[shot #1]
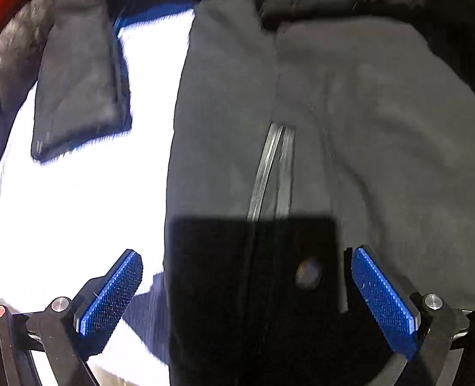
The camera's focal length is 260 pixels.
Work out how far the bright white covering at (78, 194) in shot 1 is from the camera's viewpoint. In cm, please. 21.3 centimeters
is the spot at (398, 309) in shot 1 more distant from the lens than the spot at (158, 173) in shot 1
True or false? False
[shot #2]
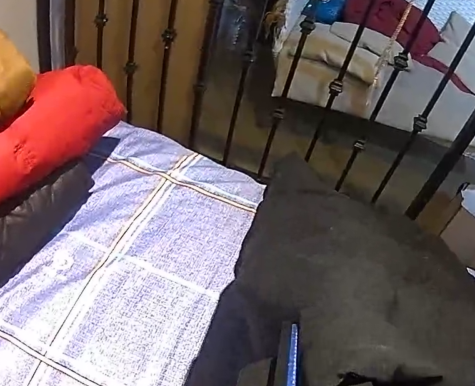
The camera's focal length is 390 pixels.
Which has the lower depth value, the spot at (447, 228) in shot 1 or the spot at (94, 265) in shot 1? The spot at (447, 228) in shot 1
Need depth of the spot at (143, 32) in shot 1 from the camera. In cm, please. 23.5 centimeters
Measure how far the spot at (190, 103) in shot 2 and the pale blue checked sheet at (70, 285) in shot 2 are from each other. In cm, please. 79.7 centimeters
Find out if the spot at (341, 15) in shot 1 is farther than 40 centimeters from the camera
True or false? False
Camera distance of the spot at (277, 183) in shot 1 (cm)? 15.8 centimeters
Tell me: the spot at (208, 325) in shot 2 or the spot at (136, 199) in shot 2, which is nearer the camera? The spot at (208, 325) in shot 2
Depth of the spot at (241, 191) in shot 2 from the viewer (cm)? 56.3 centimeters
